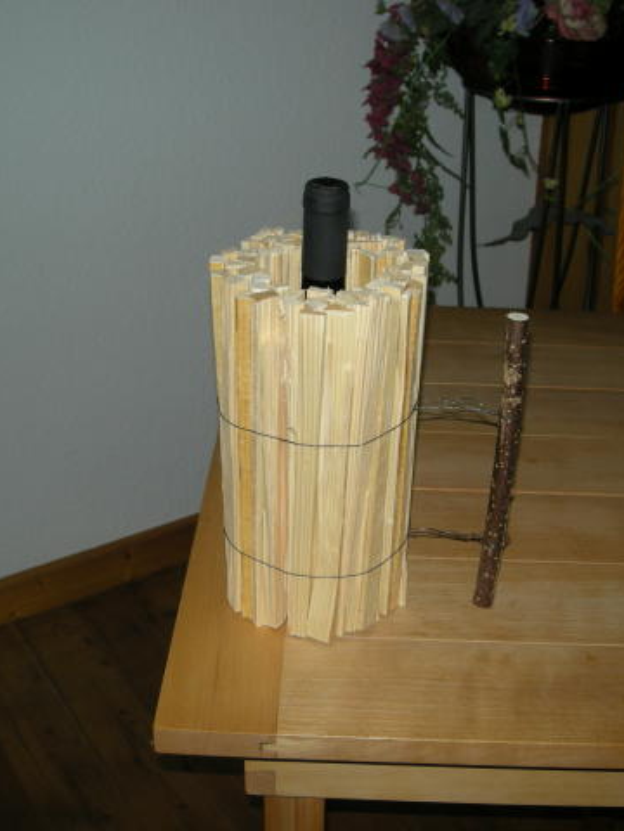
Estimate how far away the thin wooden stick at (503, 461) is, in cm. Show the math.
Edges: (522, 311), (486, 609)
Real span ≈ 20.8 cm
Span in the image = √((522 - 486)² + (609 - 311)²) = 300 px
Focal length ≈ 1120 px
Depth = focal length · real span / span in the image = 1120 · 20.8 / 300 = 77.7 cm
